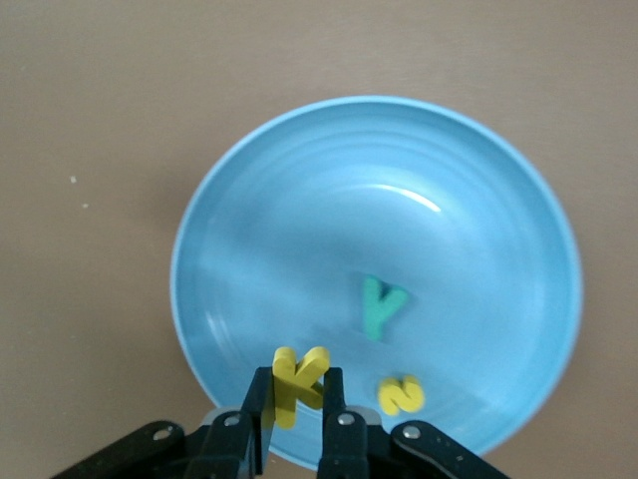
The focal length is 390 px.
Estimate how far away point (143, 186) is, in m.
0.215
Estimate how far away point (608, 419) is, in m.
0.213
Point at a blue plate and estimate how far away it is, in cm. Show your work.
Position in the image: (393, 190)
Opposite edges: (179, 227), (580, 301)
Apparent size = √((580 − 179)² + (301 − 227)²) = 408 px
Actual size ≈ 19.3 cm
Distance = focal length × actual size / apparent size = 390 × 19.3 / 408 = 18.4 cm
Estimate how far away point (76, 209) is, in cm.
22.3
